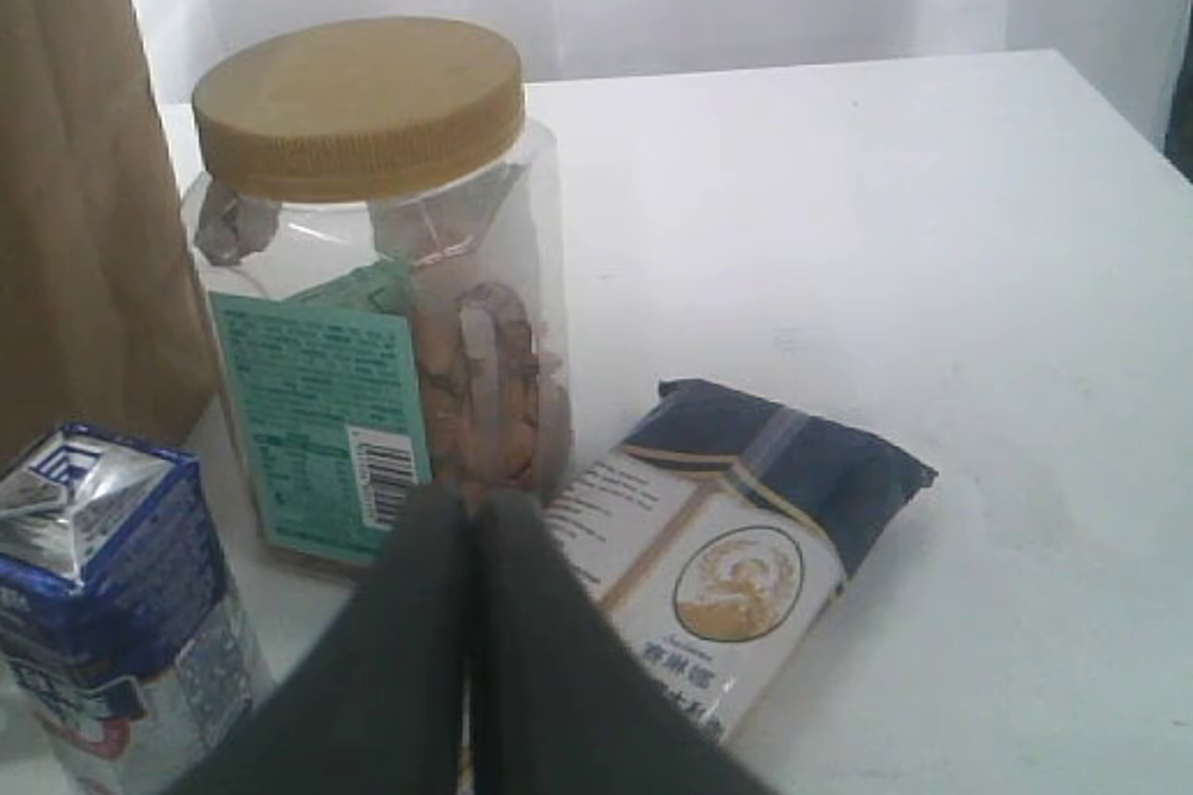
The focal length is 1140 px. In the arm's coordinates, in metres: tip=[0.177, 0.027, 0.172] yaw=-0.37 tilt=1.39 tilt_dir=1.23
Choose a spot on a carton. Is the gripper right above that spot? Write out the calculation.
Carton: pixel (93, 597)
Spot straight below the gripper: below the image
Offset right in the image ≈ -0.098 m
Offset up in the image ≈ 0.095 m
Image right, in the arm's axes = (cos(yaw), sin(yaw)) = (cos(-0.37), sin(-0.37)) = (0.932, -0.362)
Image up, in the arm's axes = (-sin(yaw), cos(yaw)) = (0.362, 0.932)
Move = offset right × image right + offset up × image up = -0.098 × (0.932, -0.362) + 0.095 × (0.362, 0.932) = (-0.057, 0.124) m
Goal = tip + move = (0.177, 0.027) + (-0.057, 0.124) = (0.120, 0.151) m
Length of the move = √((-0.057)² + 0.124²) = 0.136 m
Lined up (within 0.02 m)? 0.136 ≥ 0.02, so no
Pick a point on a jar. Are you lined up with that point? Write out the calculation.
Jar: pixel (373, 276)
Spot straight below the gripper: below the image
Offset right in the image ≈ -0.038 m
Offset up in the image ≈ 0.188 m
Image right, in the arm's axes = (cos(yaw), sin(yaw)) = (cos(-0.37), sin(-0.37)) = (0.932, -0.362)
Image up, in the arm's axes = (-sin(yaw), cos(yaw)) = (0.362, 0.932)
Move = offset right × image right + offset up × image up = -0.038 × (0.932, -0.362) + 0.188 × (0.362, 0.932) = (0.033, 0.189) m
Goal = tip + move = (0.177, 0.027) + (0.033, 0.189) = (0.210, 0.216) m
Length of the move = √(0.033² + 0.189²) = 0.192 m
Lined up (within 0.02 m)? 0.192 ≥ 0.02, so no
